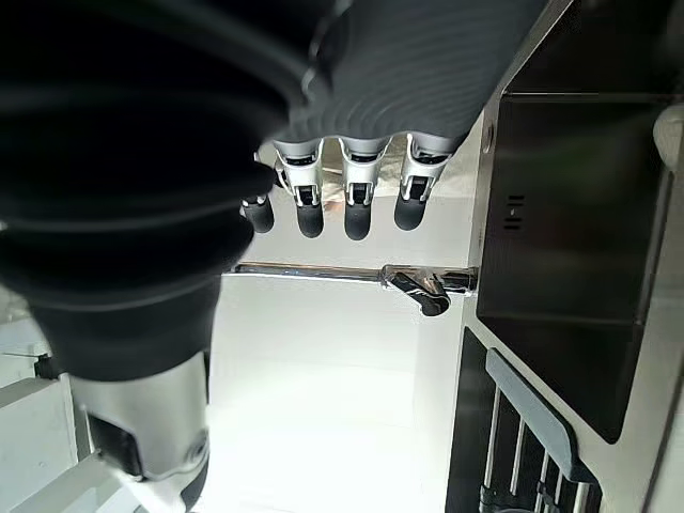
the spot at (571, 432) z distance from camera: 8.6 inches.
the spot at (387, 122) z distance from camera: 3.5 inches.
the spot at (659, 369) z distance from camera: 6.1 inches.
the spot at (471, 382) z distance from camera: 20.1 inches.
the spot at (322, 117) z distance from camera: 3.3 inches.
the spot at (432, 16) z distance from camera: 2.4 inches.
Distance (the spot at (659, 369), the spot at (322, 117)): 7.5 inches.
